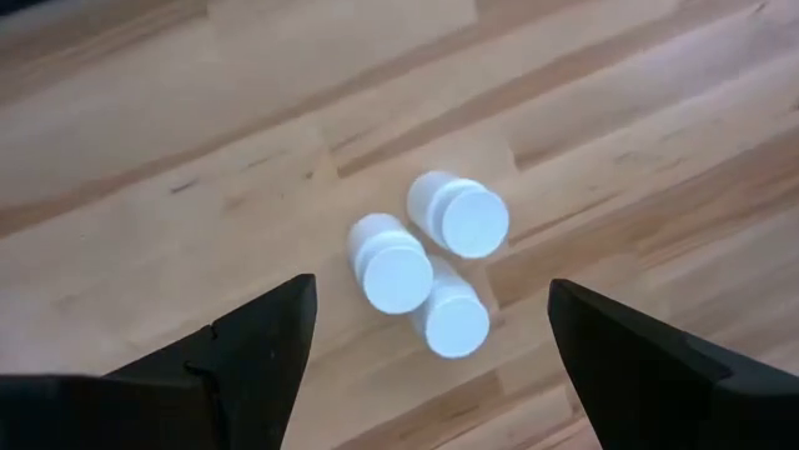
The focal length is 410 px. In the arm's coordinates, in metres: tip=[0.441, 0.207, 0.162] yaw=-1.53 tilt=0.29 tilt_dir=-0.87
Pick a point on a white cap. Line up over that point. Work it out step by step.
White cap: pixel (390, 261)
Spot straight below the gripper: (371, 227)
Error right in the picture ≈ 0.004 m
Error up in the picture ≈ -0.012 m
Picture right, in the arm's axes = (cos(yaw), sin(yaw)) = (cos(-1.53), sin(-1.53)) = (0.041, -0.999)
Picture up, in the arm's axes = (-sin(yaw), cos(yaw)) = (0.999, 0.041)
Move = error right * picture right + error up * picture up = 0.004 * (0.041, -0.999) + (-0.012) * (0.999, 0.041) = (-0.012, -0.004) m
Goal = tip + move = (0.441, 0.207) + (-0.012, -0.004) = (0.429, 0.203) m
Length of the move = sqrt((-0.012)^2 + (-0.004)^2) = 0.013 m
Lined up before moving (within 0.02 m)? 0.013 < 0.02, so yes
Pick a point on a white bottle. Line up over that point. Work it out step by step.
White bottle: pixel (456, 210)
Spot straight below the gripper: (371, 227)
Error right in the picture ≈ 0.037 m
Error up in the picture ≈ 0.012 m
Picture right, in the arm's axes = (cos(yaw), sin(yaw)) = (cos(-1.53), sin(-1.53)) = (0.041, -0.999)
Picture up, in the arm's axes = (-sin(yaw), cos(yaw)) = (0.999, 0.041)
Move = error right * picture right + error up * picture up = 0.037 * (0.041, -0.999) + 0.012 * (0.999, 0.041) = (0.014, -0.036) m
Goal = tip + move = (0.441, 0.207) + (0.014, -0.036) = (0.455, 0.171) m
Length of the move = sqrt(0.014^2 + (-0.036)^2) = 0.039 m
Lined up before moving (within 0.02 m)? 0.039 >= 0.02, so no
